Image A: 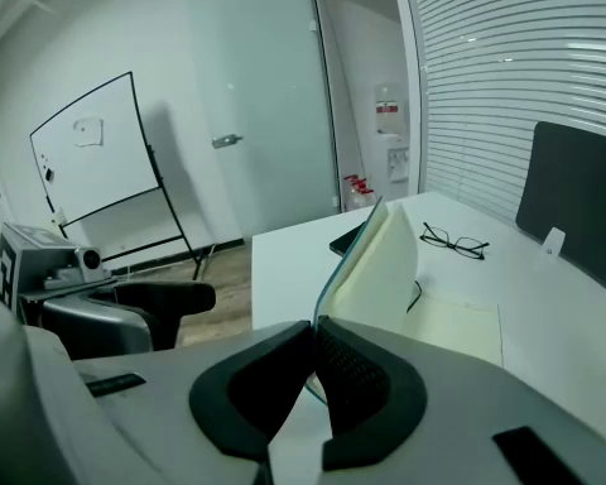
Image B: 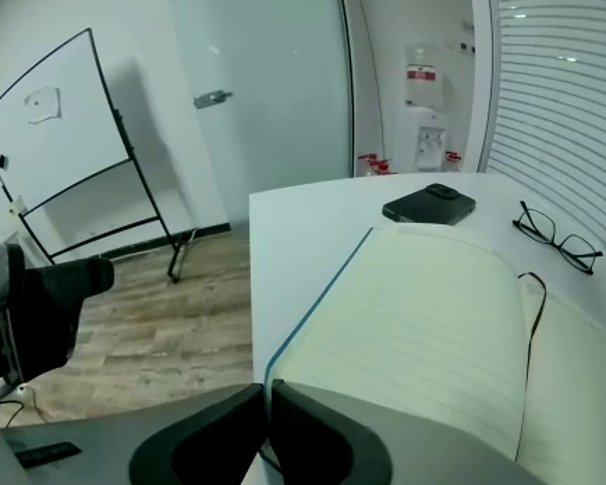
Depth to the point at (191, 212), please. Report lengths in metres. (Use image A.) 1.63 metres from the camera.
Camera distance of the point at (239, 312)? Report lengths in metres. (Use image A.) Close to 1.24 metres.
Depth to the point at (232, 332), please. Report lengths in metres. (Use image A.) Somewhere near 1.12 metres.
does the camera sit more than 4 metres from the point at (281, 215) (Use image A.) nope
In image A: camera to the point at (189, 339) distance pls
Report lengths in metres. Somewhere near 1.09 metres.
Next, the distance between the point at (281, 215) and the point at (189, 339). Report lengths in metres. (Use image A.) It's about 1.13 metres.
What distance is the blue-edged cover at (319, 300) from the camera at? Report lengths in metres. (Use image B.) 0.15 metres, roughly.
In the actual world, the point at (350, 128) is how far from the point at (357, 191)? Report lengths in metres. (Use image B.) My estimate is 1.16 metres.
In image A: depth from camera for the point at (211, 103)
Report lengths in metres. Around 1.04 metres.
